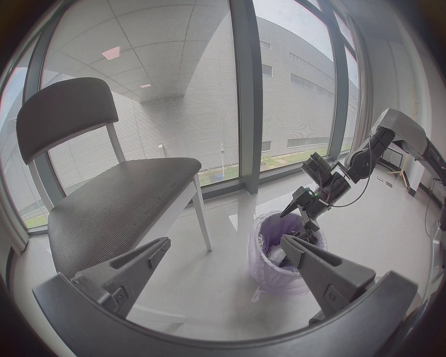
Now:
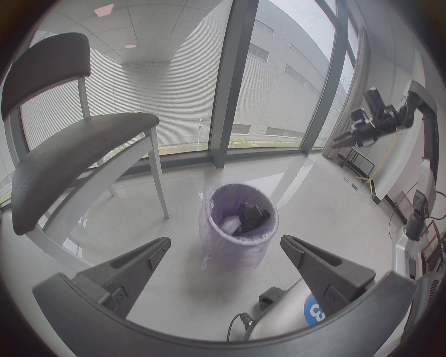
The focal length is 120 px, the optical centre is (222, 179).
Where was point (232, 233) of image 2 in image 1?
[280, 263]
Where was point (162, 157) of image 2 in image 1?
hidden
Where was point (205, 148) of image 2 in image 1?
[236, 175]
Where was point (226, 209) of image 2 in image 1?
[272, 239]
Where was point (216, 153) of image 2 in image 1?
[248, 179]
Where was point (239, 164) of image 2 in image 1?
[272, 186]
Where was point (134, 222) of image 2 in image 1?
[176, 257]
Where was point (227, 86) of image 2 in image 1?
[249, 113]
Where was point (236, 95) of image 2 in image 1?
[260, 120]
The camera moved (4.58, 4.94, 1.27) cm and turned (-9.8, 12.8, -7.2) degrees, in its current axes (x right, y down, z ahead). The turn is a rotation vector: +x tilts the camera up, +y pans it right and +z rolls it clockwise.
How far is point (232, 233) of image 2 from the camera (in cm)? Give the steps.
Match in image 1: (280, 263)
Lens distortion: too large to triangulate
Depth ≈ 40.2 cm
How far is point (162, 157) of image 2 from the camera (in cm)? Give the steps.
Match in image 1: hidden, so can't triangulate
Depth ≈ 76.5 cm
